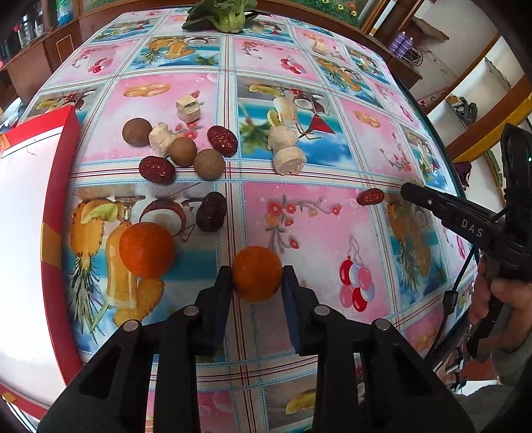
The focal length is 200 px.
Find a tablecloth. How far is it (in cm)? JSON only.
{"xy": [316, 233], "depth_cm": 15.4}
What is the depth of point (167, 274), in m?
0.118
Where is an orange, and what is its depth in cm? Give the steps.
Pixel: (256, 274)
Edge pixels: (257, 245), (257, 302)
Size in pixels = 302 - 245 = 57 px
Actual size: about 3.2 cm
Depth = focal length * actual size / size in pixels = 200 * 3.2 / 57 = 11.2 cm
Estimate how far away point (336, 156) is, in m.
0.191
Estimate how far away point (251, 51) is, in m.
0.236
